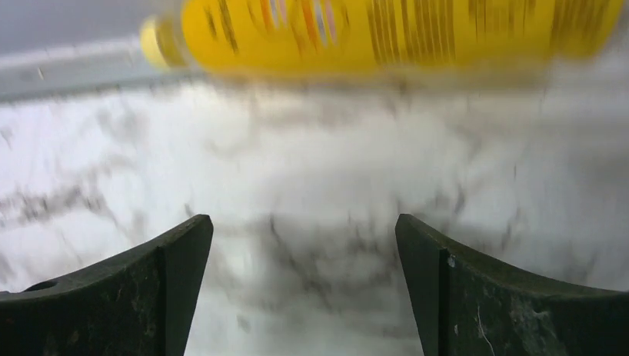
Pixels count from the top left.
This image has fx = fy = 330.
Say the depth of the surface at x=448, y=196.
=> 15.4 cm
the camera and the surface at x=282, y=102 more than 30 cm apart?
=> no
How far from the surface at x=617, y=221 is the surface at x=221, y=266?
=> 18.3 cm
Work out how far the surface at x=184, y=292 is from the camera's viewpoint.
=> 11.9 cm
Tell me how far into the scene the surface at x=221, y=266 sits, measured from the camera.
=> 17.9 cm
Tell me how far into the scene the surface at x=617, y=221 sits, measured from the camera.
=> 13.4 cm
